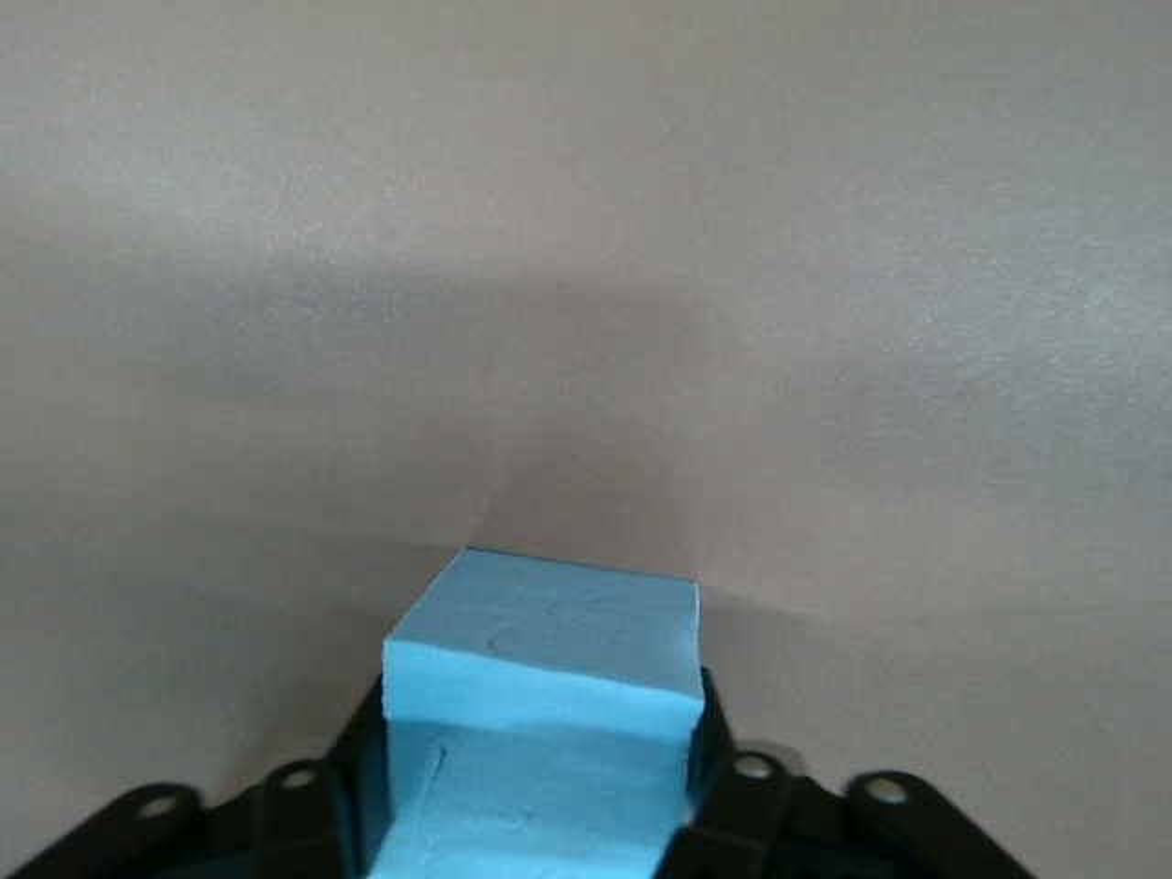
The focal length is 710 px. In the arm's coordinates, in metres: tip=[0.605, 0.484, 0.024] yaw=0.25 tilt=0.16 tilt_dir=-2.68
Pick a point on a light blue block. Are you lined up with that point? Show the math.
Light blue block: at (542, 707)
Going straight down, the gripper lands at: (543, 700)
Error right in the image ≈ 0.006 m
Error up in the image ≈ 0.014 m
Image right, in the arm's axes = (cos(yaw), sin(yaw)) = (cos(0.25), sin(0.25)) = (0.969, 0.247)
Image up, in the arm's axes = (-sin(yaw), cos(yaw)) = (-0.247, 0.969)
Move = error right × image right + error up × image up = 0.006 × (0.969, 0.247) + 0.014 × (-0.247, 0.969) = (0.002, 0.015) m
Target = tip + move = (0.605, 0.484) + (0.002, 0.015) = (0.607, 0.499) m
Distance to move = √(0.002² + 0.015²) = 0.015 m
Lined up (within 0.02 m)? 0.015 < 0.02, so yes
